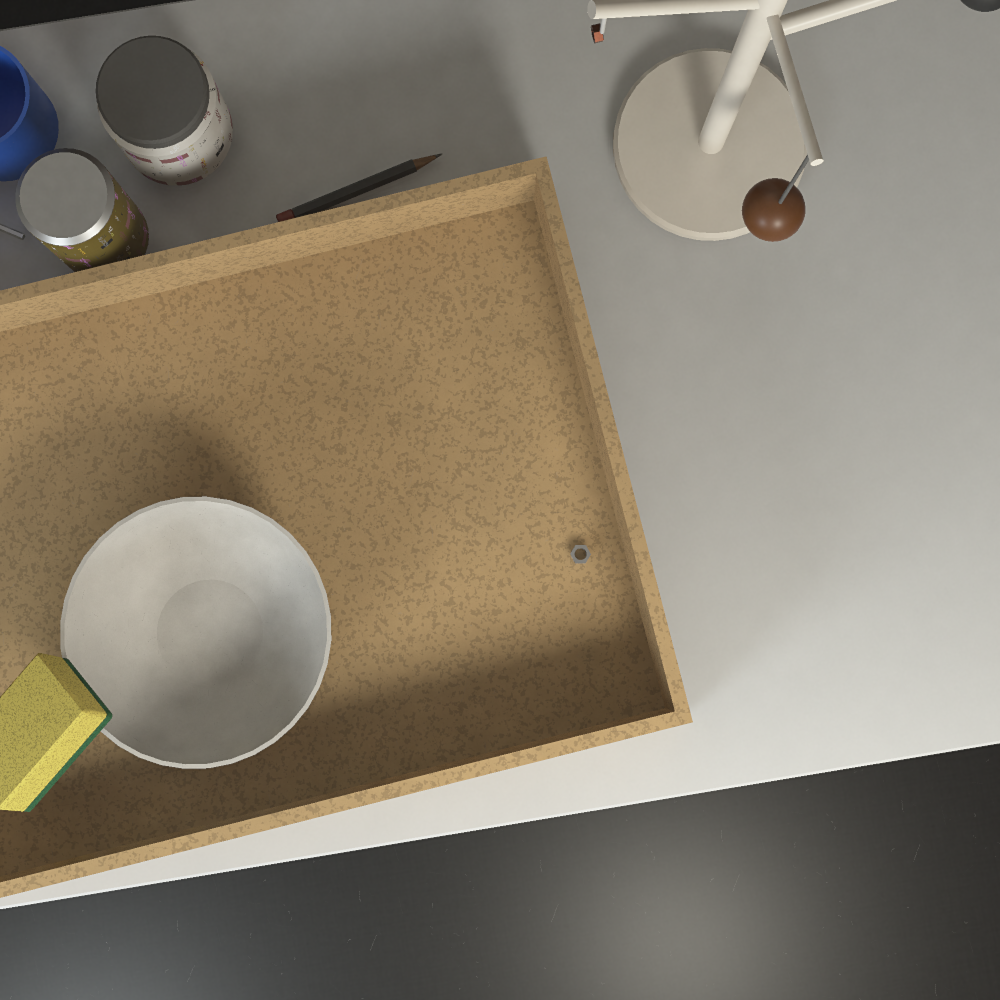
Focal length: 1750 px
**Question:** depth from camera for the sponge seen at (44,728)
Answer in a sentence.
**Answer:** The camera sees the sponge seen at (44,728) at a depth of 1.14 m.

**Question:** depth from camera for the jar seen at (164,110)
Answer in a sentence.
**Answer:** The camera sees the jar seen at (164,110) at a depth of 1.18 m.

**Question:** depth from camera for pixel (33,518)
Answer in a sentence.
**Answer:** The camera sees pixel (33,518) at a depth of 1.26 m.

**Question:** depth from camera for the can seen at (79,210)
Answer in a sentence.
**Answer:** The camera sees the can seen at (79,210) at a depth of 1.15 m.

**Question:** depth from camera for the pencil seen at (356,188)
Answer in a sentence.
**Answer:** The camera sees the pencil seen at (356,188) at a depth of 1.27 m.

**Question:** depth from camera for pixel (523,409)
Answer in a sentence.
**Answer:** The camera sees pixel (523,409) at a depth of 1.26 m.

**Question:** Guess how far pixel (277,872) is from the lens. Answer in a sentence.
**Answer:** The z-distance from the camera to pixel (277,872) is 1.83 m.

